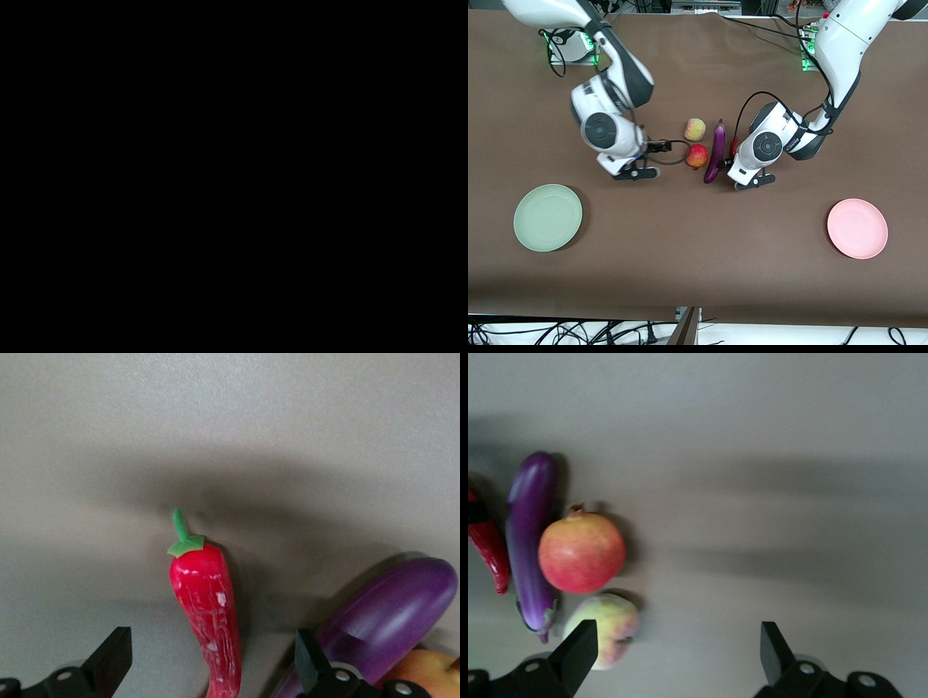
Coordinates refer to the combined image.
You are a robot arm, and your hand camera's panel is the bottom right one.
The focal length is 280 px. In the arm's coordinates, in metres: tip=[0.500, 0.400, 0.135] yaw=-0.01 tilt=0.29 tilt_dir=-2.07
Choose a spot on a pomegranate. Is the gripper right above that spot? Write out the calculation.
Pomegranate: pixel (582, 554)
Spot straight below the gripper: (706, 535)
Gap right in the picture ≈ -0.101 m
Gap up in the picture ≈ 0.006 m, after correcting for the viewing angle (in raw pixels, the point is below the landing spot)
Picture right, in the arm's axes = (cos(yaw), sin(yaw)) = (cos(-0.01), sin(-0.01)) = (1.000, -0.010)
Picture up, in the arm's axes = (-sin(yaw), cos(yaw)) = (0.010, 1.000)
Move = gap right × picture right + gap up × picture up = -0.101 × (1.000, -0.010) + 0.006 × (0.010, 1.000) = (-0.101, 0.007) m
Goal = tip + move = (0.500, 0.400) + (-0.101, 0.007) = (0.399, 0.407) m
Distance to move = √((-0.101)² + 0.007²) = 0.101 m
Lined up (within 0.02 m)? 0.101 ≥ 0.02, so no
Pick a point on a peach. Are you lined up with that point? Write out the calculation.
Peach: pixel (604, 630)
Spot straight below the gripper: (706, 535)
Gap right in the picture ≈ -0.098 m
Gap up in the picture ≈ -0.086 m
Picture right, in the arm's axes = (cos(yaw), sin(yaw)) = (cos(-0.01), sin(-0.01)) = (1.000, -0.010)
Picture up, in the arm's axes = (-sin(yaw), cos(yaw)) = (0.010, 1.000)
Move = gap right × picture right + gap up × picture up = -0.098 × (1.000, -0.010) + (-0.086) × (0.010, 1.000) = (-0.099, -0.085) m
Goal = tip + move = (0.500, 0.400) + (-0.099, -0.085) = (0.401, 0.315) m
Distance to move = √((-0.099)² + (-0.085)²) = 0.130 m
Lined up (within 0.02 m)? 0.130 ≥ 0.02, so no
